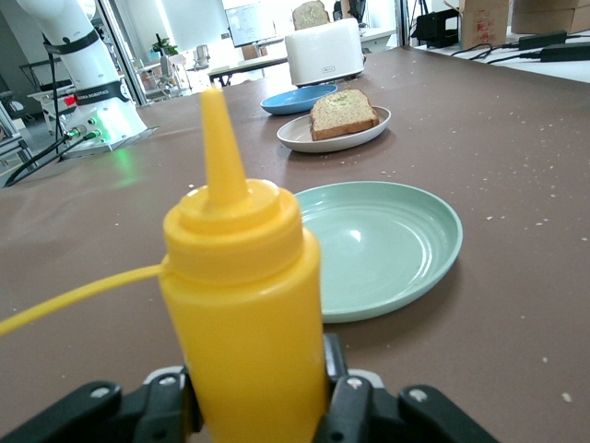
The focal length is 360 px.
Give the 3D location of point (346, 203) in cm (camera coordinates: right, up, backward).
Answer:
(5.3, 2.1, -38.9)

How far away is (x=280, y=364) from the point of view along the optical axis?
0.10 meters

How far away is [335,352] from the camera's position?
0.14m

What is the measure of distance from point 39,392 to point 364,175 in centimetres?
39.3

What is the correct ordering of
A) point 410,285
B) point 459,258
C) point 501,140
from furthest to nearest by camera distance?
point 501,140
point 459,258
point 410,285

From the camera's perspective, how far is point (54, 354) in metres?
0.28

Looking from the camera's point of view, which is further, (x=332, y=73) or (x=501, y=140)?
(x=332, y=73)

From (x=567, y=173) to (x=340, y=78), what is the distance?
33.90 inches

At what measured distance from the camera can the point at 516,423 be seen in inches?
6.88

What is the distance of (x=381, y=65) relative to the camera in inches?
47.44

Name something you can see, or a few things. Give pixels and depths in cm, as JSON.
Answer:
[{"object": "yellow squeeze bottle", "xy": [245, 305], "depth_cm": 8.5}]

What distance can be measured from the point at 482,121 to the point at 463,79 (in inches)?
12.68

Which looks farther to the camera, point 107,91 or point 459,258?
point 107,91

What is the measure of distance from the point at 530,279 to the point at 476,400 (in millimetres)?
112

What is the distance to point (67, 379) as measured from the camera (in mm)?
260

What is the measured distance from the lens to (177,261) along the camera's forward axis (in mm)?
89

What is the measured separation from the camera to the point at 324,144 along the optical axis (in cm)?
54.3

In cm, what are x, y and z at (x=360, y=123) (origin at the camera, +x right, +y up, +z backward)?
(10.7, 16.8, -60.1)
